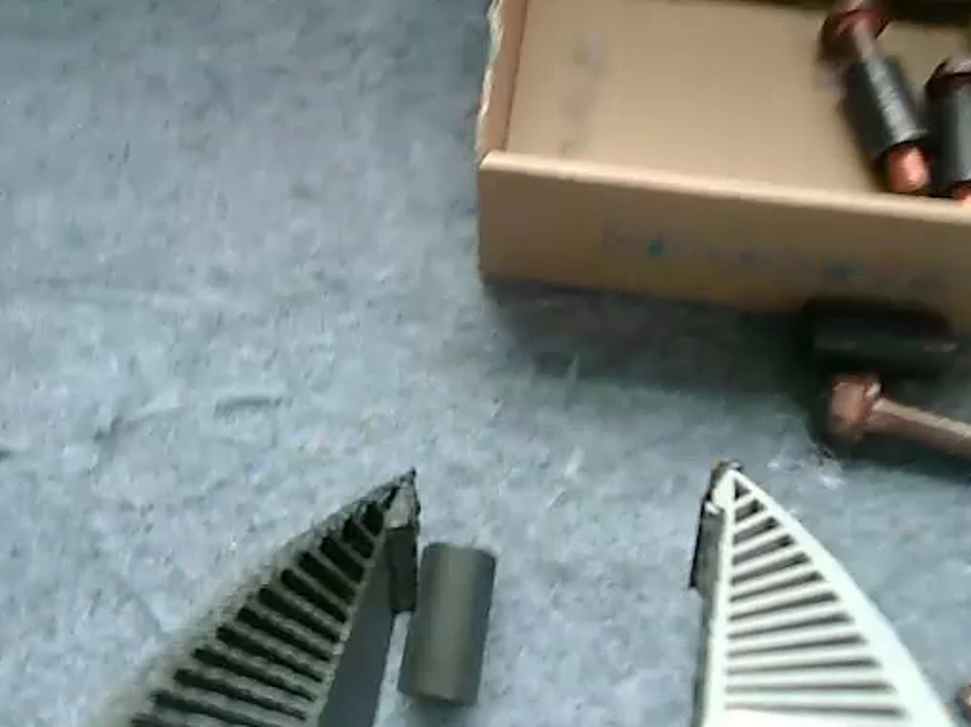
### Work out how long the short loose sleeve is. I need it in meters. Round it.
0.03 metres

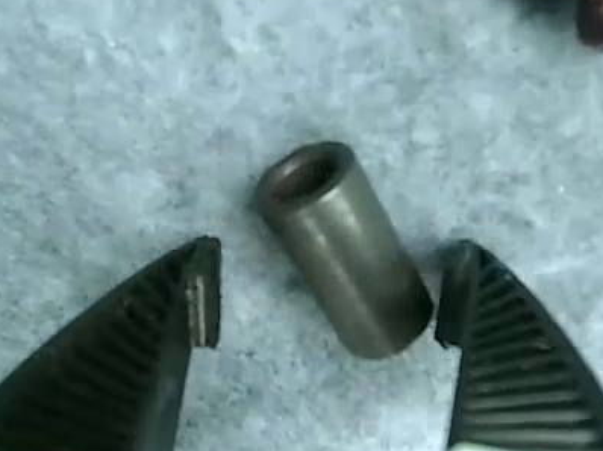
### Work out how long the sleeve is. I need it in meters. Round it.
0.04 metres

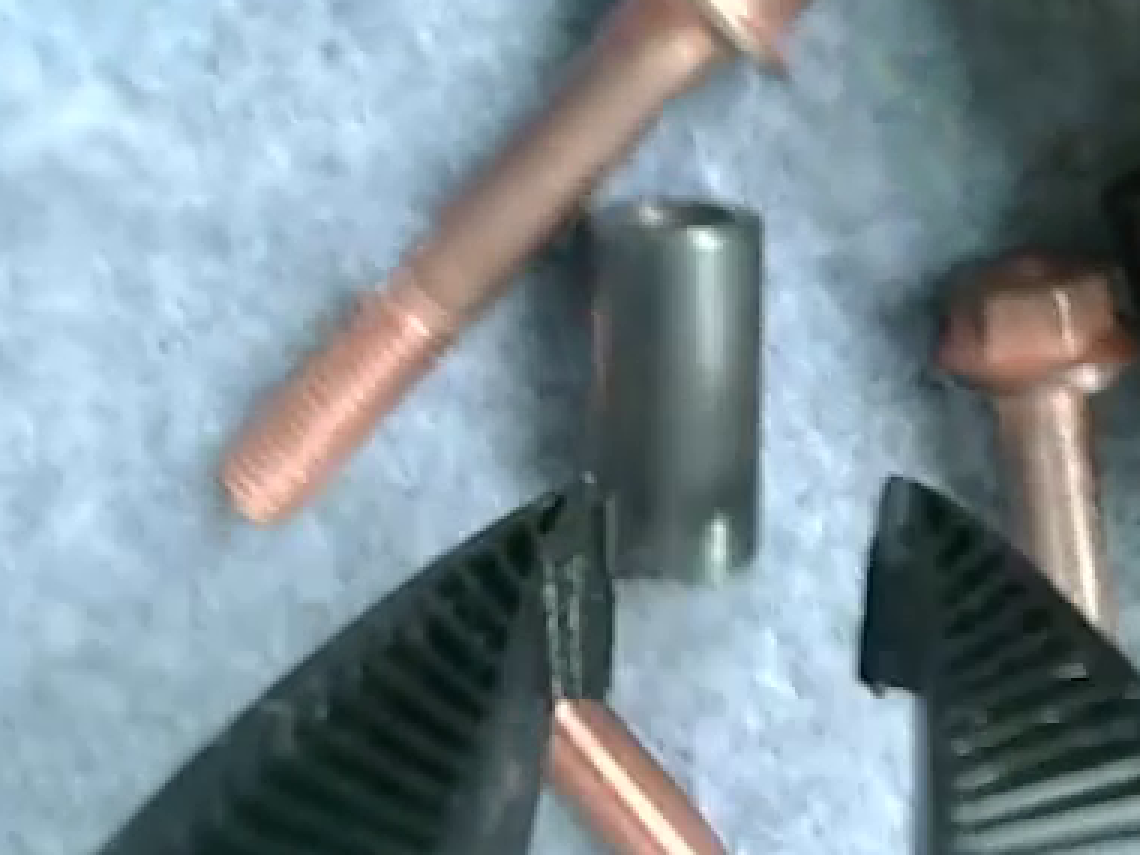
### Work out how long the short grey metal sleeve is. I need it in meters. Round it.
0.04 metres

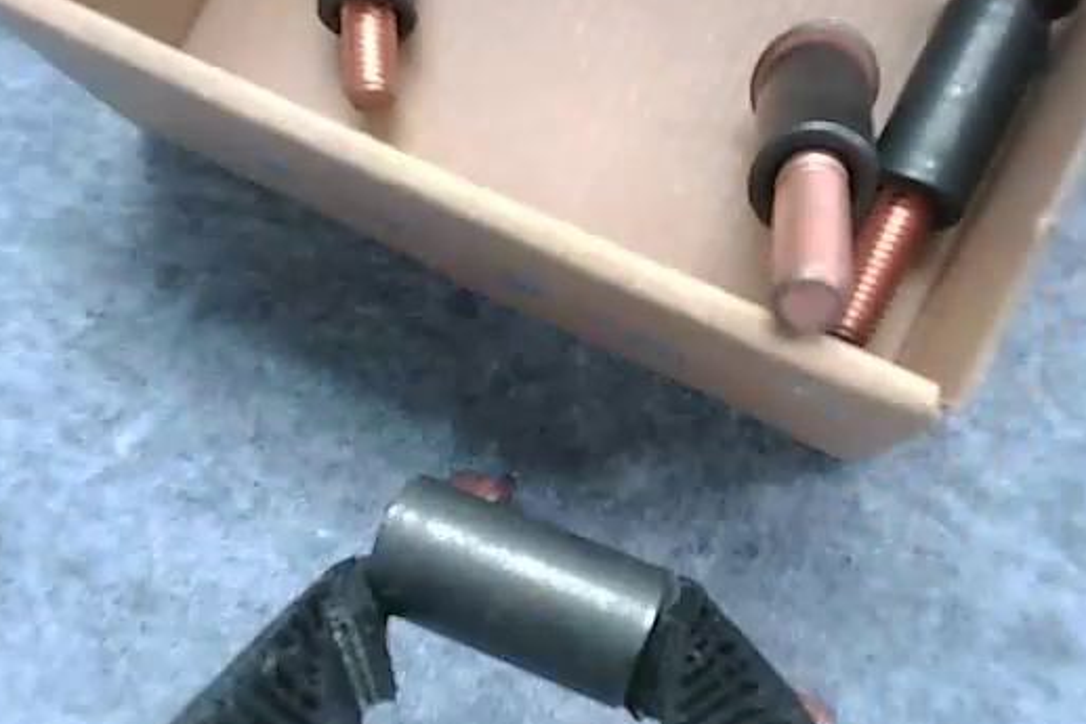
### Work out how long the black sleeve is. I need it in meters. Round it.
0.03 metres

